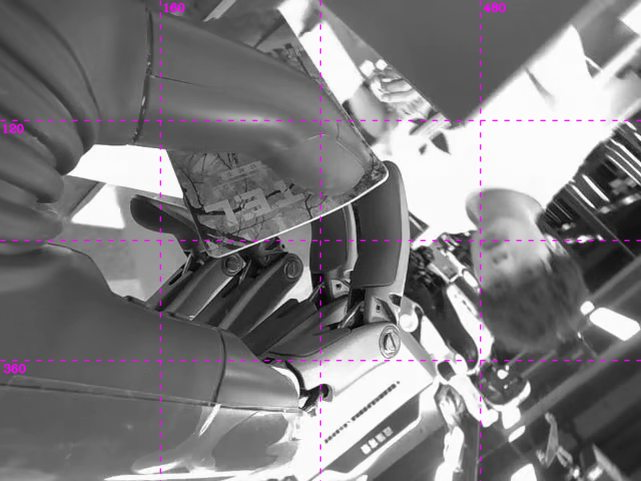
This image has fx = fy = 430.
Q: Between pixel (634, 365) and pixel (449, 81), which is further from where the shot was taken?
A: pixel (634, 365)
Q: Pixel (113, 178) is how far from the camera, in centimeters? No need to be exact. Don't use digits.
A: forty-nine centimetres
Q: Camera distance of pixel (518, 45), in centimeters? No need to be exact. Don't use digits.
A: thirty centimetres
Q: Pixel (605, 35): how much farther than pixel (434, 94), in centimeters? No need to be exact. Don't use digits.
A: one hundred eighty-four centimetres
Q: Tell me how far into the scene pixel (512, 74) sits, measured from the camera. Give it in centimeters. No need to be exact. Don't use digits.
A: twenty-nine centimetres
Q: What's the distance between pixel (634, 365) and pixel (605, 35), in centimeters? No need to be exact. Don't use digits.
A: two hundred forty-nine centimetres
